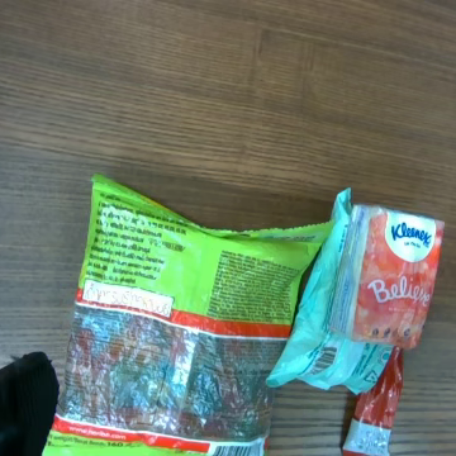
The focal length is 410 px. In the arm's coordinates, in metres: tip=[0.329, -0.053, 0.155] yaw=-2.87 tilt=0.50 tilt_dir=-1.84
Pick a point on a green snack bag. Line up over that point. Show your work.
Green snack bag: at (188, 290)
Where the gripper would land: (195, 280)
Offset right in the image ≈ -0.004 m
Offset up in the image ≈ -0.005 m
Image right, in the arm's axes = (cos(yaw), sin(yaw)) = (cos(-2.87), sin(-2.87)) = (-0.963, -0.268)
Image up, in the arm's axes = (-sin(yaw), cos(yaw)) = (0.268, -0.963)
Move = offset right × image right + offset up × image up = -0.004 × (-0.963, -0.268) + (-0.005) × (0.268, -0.963) = (0.003, 0.006) m
New position = tip + move = (0.329, -0.053) + (0.003, 0.006) = (0.332, -0.047) m
Distance to move = √(0.003² + 0.006²) = 0.007 m
Lined up to begin with (within 0.02 m)? 0.007 < 0.02, so yes
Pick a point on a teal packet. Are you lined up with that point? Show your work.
Teal packet: at (326, 360)
Where the gripper would land: (195, 280)
Offset right in the image ≈ 0.078 m
Offset up in the image ≈ -0.050 m
Image right, in the arm's axes = (cos(yaw), sin(yaw)) = (cos(-2.87), sin(-2.87)) = (-0.963, -0.268)
Image up, in the arm's axes = (-sin(yaw), cos(yaw)) = (0.268, -0.963)
Move = offset right × image right + offset up × image up = 0.078 × (-0.963, -0.268) + (-0.050) × (0.268, -0.963) = (-0.089, 0.027) m
New position = tip + move = (0.329, -0.053) + (-0.089, 0.027) = (0.240, -0.026) m
Distance to move = √((-0.089)² + 0.027²) = 0.093 m
Lined up (within 0.02 m)? 0.093 ≥ 0.02, so no
